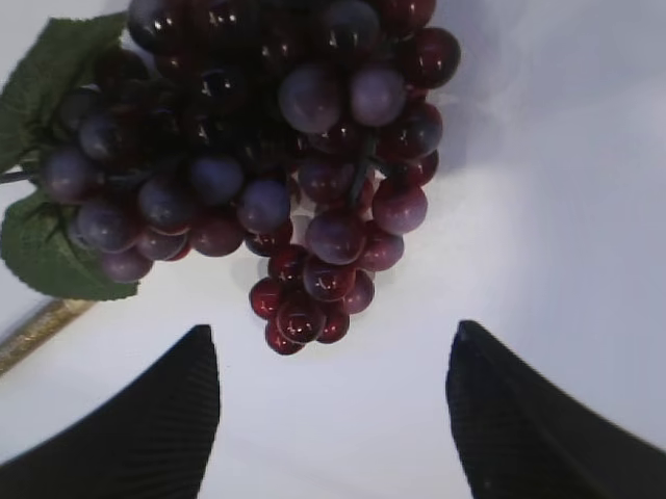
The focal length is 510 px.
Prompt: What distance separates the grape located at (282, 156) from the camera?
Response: 17.0 cm

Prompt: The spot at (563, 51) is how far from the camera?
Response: 17.1 cm

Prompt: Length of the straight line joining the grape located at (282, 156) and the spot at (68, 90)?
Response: 6.8 cm

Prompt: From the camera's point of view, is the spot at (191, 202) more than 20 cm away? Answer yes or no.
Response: no

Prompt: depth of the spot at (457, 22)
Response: 17.5 cm

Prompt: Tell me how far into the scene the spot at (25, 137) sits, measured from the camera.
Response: 16.1 cm

